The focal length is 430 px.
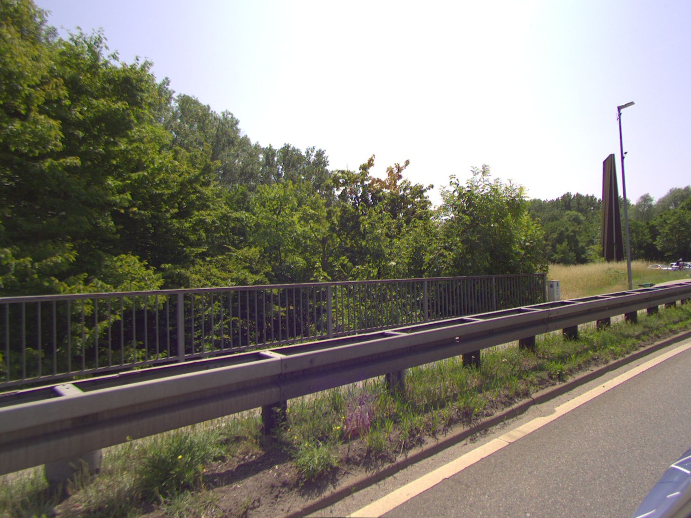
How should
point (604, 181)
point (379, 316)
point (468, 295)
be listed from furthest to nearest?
point (604, 181), point (468, 295), point (379, 316)

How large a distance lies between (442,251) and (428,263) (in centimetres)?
61

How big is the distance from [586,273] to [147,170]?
1040 inches

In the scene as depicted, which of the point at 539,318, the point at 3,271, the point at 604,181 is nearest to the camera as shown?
the point at 539,318

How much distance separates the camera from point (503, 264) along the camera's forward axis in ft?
37.3

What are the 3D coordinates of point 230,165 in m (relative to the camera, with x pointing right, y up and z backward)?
(-19.18, 15.09, -71.28)

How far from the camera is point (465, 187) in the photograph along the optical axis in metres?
10.9

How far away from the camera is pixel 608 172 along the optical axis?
4595 cm

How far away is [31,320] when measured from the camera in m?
6.91

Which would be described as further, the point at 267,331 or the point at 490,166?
the point at 267,331

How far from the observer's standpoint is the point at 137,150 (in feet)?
30.5

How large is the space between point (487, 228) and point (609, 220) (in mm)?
42491

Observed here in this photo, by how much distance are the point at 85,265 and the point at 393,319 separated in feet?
19.8

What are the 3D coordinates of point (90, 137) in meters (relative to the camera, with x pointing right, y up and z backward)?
(-4.84, 2.22, -8.06)

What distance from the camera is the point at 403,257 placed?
35.3 ft

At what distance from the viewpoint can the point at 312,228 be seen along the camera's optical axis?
15.4 metres

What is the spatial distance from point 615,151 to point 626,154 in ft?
95.1

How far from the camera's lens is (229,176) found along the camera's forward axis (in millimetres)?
74466

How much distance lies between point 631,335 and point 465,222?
433cm

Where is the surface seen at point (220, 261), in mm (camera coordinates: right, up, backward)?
(-4328, -98, -14818)

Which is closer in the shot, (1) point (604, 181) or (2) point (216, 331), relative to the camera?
(2) point (216, 331)

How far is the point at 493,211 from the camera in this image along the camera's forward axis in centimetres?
1029

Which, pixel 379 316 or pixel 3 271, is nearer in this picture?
pixel 3 271
